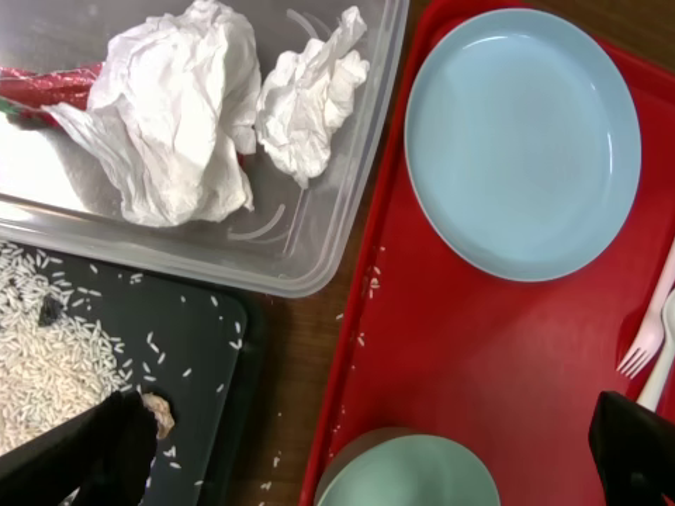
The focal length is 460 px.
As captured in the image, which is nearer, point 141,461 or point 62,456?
point 62,456

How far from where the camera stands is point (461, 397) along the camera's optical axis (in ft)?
1.026

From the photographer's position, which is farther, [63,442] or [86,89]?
[86,89]

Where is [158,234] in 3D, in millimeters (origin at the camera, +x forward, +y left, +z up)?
(269, 102, 11)

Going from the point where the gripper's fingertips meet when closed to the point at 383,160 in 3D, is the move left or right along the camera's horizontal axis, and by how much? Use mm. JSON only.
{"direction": "right", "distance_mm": 23}

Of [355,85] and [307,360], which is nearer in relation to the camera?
[355,85]

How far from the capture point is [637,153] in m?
0.315

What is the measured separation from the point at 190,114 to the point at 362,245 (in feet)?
0.412

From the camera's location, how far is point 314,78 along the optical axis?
231mm

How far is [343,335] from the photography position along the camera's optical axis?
0.291 m

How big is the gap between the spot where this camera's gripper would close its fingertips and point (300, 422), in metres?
0.214

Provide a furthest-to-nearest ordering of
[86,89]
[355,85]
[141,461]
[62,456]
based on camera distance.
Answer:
[86,89] → [355,85] → [141,461] → [62,456]

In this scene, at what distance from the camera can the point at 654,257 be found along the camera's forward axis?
34.5 centimetres

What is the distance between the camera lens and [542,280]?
304mm

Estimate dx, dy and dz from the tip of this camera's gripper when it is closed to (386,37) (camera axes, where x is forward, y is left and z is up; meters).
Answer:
(0.103, -0.015, 0.129)

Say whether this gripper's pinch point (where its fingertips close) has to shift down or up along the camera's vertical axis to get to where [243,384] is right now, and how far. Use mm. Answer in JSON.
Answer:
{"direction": "down", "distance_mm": 46}

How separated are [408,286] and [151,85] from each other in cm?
18.9

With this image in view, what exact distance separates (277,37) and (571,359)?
30.5cm

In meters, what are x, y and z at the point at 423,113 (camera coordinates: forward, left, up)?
(0.302, -0.058, 0.094)

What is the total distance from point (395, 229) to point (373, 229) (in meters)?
0.017

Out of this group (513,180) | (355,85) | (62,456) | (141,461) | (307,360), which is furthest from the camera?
(513,180)

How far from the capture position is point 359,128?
0.198 metres

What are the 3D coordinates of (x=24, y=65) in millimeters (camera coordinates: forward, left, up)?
(258, 168, 101)

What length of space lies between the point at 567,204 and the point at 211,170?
0.250 meters

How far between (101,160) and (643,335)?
1.245 ft

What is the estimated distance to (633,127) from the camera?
1.033 feet

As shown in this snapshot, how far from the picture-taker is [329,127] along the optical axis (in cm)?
22.7
